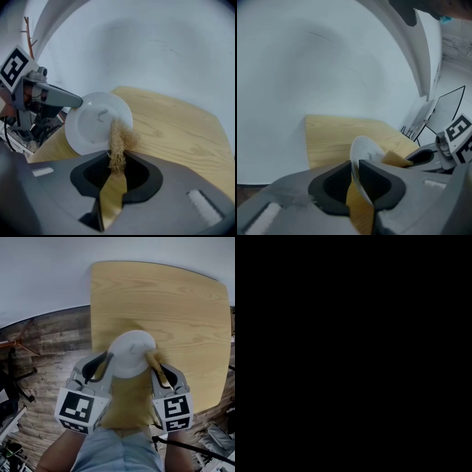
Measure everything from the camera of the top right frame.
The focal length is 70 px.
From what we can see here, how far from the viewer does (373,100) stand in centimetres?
45.6

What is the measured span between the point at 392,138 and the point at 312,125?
0.372 m

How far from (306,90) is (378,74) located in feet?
1.220

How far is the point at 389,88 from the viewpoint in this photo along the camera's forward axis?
494 mm

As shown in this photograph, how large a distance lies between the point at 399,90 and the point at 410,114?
2.402 feet

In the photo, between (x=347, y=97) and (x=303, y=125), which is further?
(x=347, y=97)

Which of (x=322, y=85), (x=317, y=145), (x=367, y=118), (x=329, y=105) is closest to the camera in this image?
(x=317, y=145)

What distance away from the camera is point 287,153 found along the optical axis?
272 millimetres

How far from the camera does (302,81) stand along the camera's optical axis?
0.704 feet

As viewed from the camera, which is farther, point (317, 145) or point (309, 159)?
point (317, 145)

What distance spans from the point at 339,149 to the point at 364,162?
0.372 feet

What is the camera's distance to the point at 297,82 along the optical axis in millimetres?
208

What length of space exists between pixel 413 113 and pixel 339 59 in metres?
1.405

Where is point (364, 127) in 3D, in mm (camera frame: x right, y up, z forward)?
(46, -49, 362)

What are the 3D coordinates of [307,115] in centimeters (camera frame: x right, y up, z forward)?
(-19.0, 1.2, 26.9)

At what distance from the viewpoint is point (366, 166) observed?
78 millimetres

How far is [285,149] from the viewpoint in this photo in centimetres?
26.3

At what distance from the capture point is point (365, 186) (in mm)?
76

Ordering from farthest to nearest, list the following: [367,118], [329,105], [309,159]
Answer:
[367,118], [329,105], [309,159]

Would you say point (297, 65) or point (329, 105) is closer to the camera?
point (297, 65)

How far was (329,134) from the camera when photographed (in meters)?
0.228

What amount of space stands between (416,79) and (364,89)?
0.821 metres

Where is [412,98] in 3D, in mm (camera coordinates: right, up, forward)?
(771, 258, 838)
